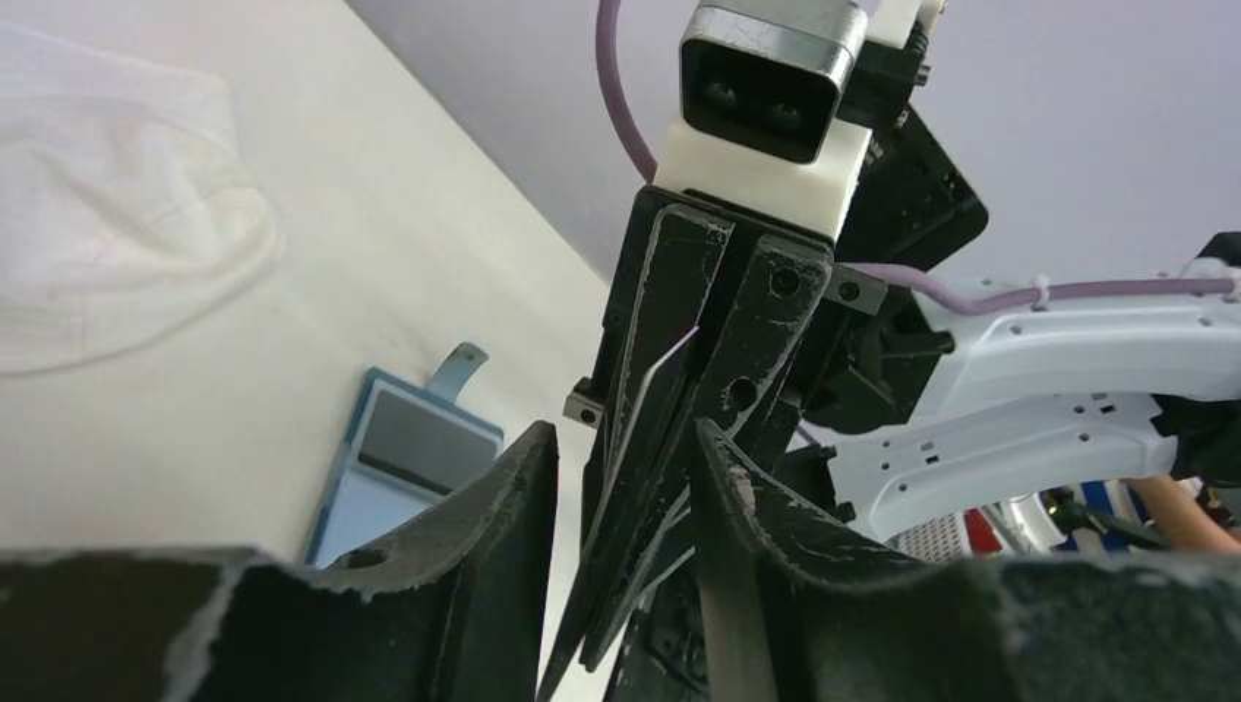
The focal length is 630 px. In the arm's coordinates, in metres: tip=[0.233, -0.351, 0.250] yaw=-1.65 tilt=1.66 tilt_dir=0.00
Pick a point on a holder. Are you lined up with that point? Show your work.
Holder: at (353, 505)
Going straight down, the gripper lands at: (262, 697)
Error right in the image ≈ 0.007 m
Error up in the image ≈ 0.094 m
Image right, in the arm's axes = (cos(yaw), sin(yaw)) = (cos(-1.65), sin(-1.65)) = (-0.079, -0.997)
Image up, in the arm's axes = (-sin(yaw), cos(yaw)) = (0.997, -0.079)
Move = error right · image right + error up · image up = 0.007 · (-0.079, -0.997) + 0.094 · (0.997, -0.079) = (0.093, -0.014) m
New position = tip + move = (0.233, -0.351) + (0.093, -0.014) = (0.326, -0.365) m
Length of the move = √(0.093² + (-0.014)²) = 0.094 m
Lined up (within 0.02 m)? 0.094 ≥ 0.02, so no
